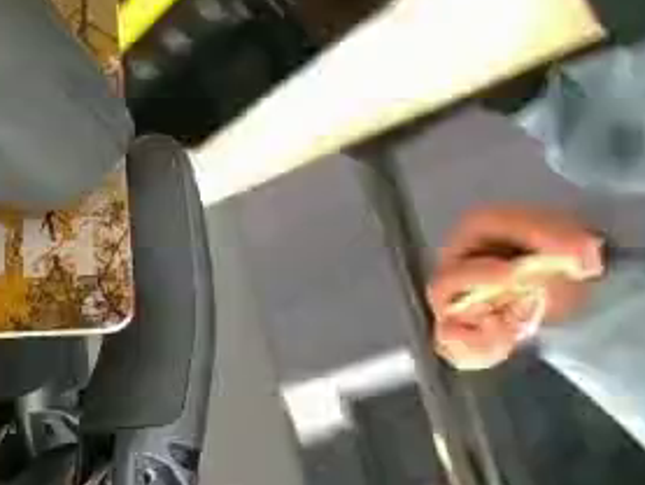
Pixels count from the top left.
Q: What's the depth to the spot at 473,82 (cm)? Round it. Leave out the unit.
A: 63
Q: is the spot at 634,82 more distant from the lens than the spot at 282,462
A: No.
Q: I want to know how far the spot at 147,80 is from the camera. Answer in cm. Round it. Leave out the unit.
A: 44
Q: how far away is the spot at 282,462 from the spot at 147,80
Answer in cm. Round it. Leave out the unit.
A: 70
